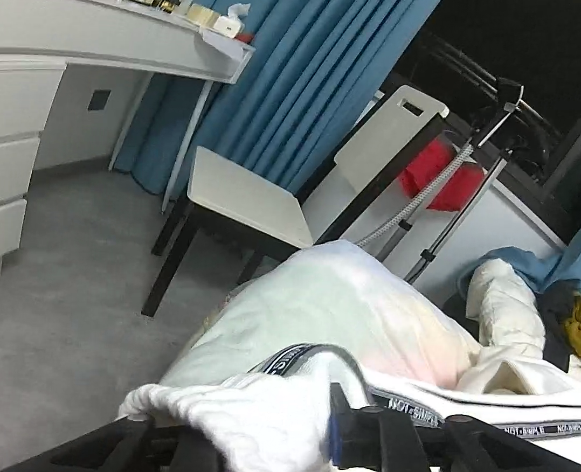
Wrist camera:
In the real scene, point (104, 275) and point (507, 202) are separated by 1.53 m, point to point.
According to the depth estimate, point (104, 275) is 1.27 m from the camera.
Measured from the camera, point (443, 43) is 1.50 m away.
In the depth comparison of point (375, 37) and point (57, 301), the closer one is point (57, 301).
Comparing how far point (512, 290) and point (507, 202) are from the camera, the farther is point (507, 202).
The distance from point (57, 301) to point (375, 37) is 1.43 m.
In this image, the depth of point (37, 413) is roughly 0.76 m.
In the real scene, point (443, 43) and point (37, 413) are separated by 1.91 m, point to point.
